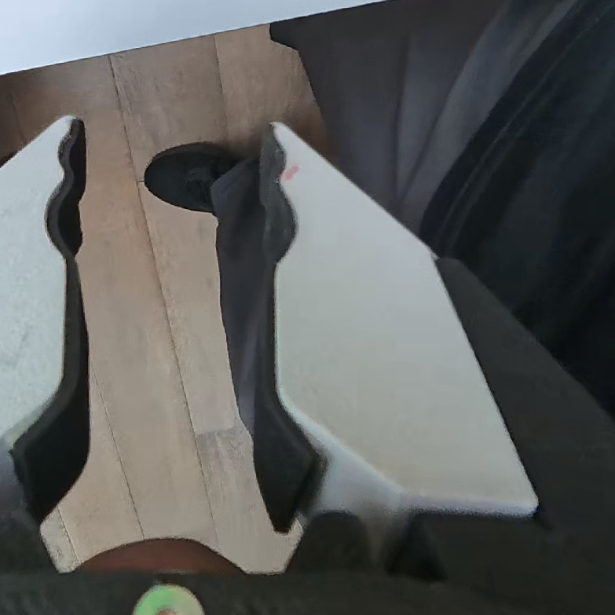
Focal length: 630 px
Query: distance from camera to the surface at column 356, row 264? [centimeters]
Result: 9.6 cm
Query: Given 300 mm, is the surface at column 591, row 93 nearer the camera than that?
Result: yes
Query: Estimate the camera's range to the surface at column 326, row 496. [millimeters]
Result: 76 mm
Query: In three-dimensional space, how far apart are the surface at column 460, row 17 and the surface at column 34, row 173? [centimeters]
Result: 20.8 cm
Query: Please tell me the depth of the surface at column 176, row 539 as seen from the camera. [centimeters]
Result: 23.0 cm
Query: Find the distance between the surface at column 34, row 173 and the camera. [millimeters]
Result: 101 mm
